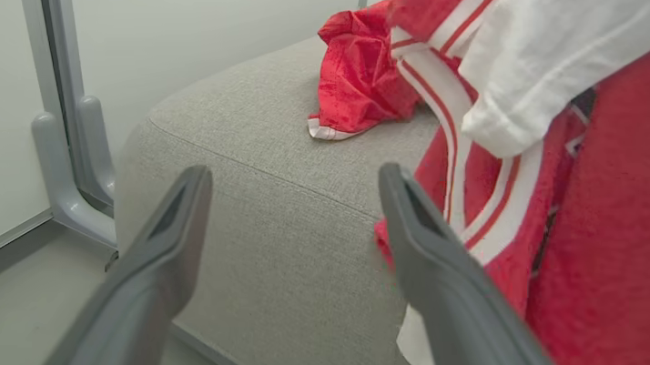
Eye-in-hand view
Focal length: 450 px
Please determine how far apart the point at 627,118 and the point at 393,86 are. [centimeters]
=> It comes to 21.5 centimeters.
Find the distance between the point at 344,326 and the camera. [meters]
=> Maybe 0.366 meters.
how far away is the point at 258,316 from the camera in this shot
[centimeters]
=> I'd say 41.8 centimeters.
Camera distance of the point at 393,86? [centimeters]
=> Roughly 38.8 centimeters from the viewpoint.
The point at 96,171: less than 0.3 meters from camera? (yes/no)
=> No
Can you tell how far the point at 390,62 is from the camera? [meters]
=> It's roughly 0.377 meters from the lens.
